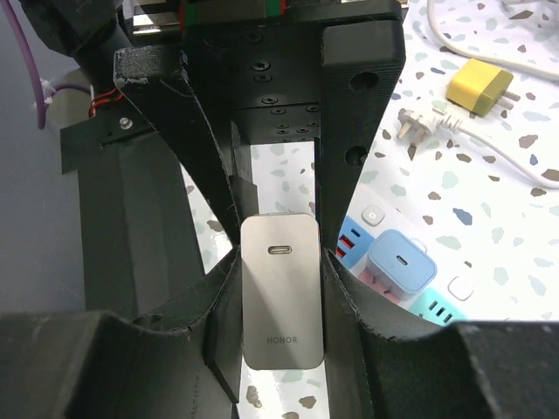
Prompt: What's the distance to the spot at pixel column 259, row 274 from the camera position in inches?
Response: The camera is 4.9 inches from the spot at pixel column 259, row 274.

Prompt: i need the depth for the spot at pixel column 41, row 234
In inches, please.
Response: Depth: 13.6 inches.

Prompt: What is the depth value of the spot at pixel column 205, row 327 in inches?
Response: Close to 2.8 inches.

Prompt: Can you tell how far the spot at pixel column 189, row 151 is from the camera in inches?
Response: Its depth is about 4.7 inches.

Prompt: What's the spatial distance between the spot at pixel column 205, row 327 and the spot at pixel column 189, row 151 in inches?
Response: They're about 2.7 inches apart.

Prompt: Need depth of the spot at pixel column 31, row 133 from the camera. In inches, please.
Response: About 16.0 inches.

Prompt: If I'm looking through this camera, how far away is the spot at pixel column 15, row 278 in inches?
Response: About 12.9 inches.

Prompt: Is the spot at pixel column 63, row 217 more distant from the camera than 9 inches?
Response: yes

